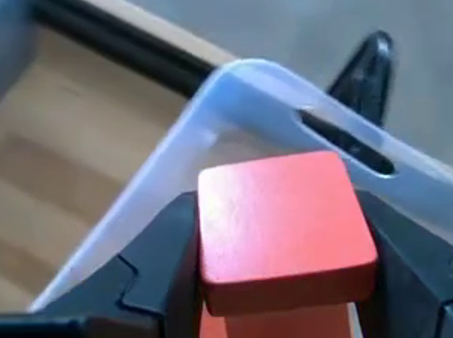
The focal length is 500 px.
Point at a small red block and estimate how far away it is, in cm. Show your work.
Location: (289, 256)
Endpoints: (201, 243), (365, 222)
Size in the image = sqrt((365 - 201)^2 + (243 - 222)^2) = 165 px
Actual size ≈ 2.9 cm
Depth = focal length * actual size / size in the image = 500 * 2.9 / 165 = 8.8 cm
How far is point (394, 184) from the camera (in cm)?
25.9
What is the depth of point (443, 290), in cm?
6.5
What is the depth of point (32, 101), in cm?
30.2
